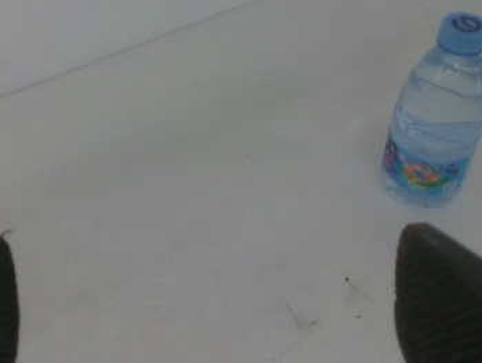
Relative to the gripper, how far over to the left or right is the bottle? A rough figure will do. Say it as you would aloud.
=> right: eighteen centimetres
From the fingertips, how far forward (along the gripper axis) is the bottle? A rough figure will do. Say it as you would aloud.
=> thirty-one centimetres
